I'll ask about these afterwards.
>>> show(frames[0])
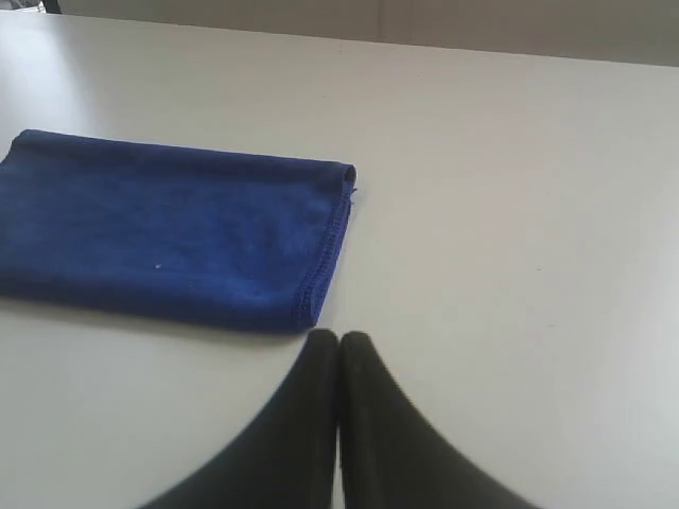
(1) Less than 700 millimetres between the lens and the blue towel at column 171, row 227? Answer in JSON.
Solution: {"value": true}
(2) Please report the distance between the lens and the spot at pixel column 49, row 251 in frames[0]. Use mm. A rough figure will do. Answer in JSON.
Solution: {"value_mm": 360}
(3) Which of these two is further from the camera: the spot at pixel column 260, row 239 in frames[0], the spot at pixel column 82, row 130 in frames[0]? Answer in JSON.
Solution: {"value": "spot at pixel column 82, row 130 in frames[0]"}
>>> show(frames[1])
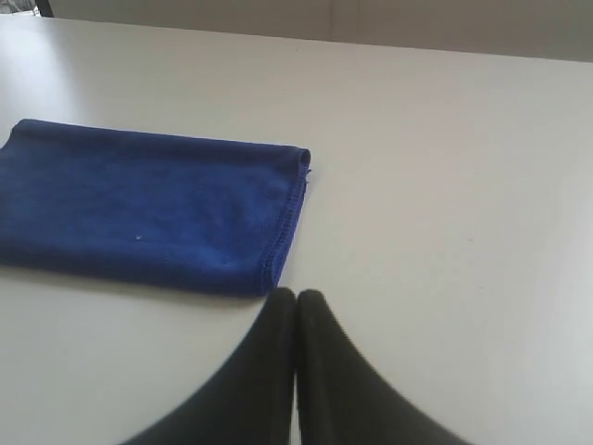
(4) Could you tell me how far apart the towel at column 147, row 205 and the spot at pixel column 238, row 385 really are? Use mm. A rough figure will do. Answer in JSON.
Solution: {"value_mm": 331}
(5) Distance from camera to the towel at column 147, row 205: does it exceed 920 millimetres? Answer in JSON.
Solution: {"value": false}
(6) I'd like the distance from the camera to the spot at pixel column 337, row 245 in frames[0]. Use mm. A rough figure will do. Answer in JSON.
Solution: {"value_mm": 365}
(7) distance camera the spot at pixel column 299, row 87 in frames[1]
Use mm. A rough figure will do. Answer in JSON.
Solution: {"value_mm": 572}
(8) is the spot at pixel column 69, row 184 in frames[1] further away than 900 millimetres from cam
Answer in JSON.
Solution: {"value": false}
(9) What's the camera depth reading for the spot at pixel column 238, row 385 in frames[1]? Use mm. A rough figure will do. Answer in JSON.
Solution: {"value_mm": 73}
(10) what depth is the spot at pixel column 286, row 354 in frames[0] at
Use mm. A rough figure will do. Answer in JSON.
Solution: {"value_mm": 300}
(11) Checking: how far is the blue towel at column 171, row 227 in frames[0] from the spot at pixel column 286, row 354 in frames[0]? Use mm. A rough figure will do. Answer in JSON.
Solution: {"value_mm": 144}
